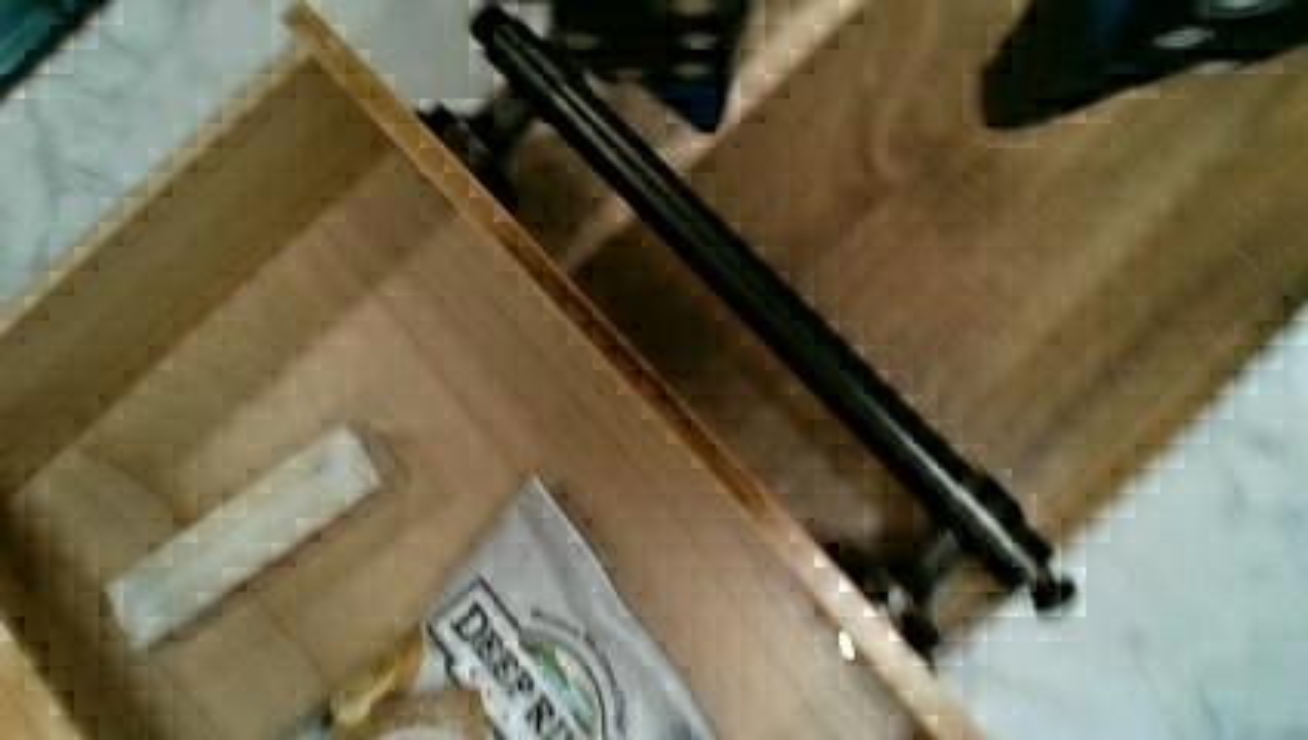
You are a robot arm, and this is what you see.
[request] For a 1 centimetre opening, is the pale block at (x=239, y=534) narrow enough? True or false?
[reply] false
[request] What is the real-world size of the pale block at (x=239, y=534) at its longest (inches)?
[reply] about 5 inches
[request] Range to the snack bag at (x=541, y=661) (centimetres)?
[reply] about 36 centimetres
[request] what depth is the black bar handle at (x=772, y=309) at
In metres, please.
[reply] about 0.34 metres
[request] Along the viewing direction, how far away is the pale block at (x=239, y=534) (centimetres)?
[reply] about 38 centimetres
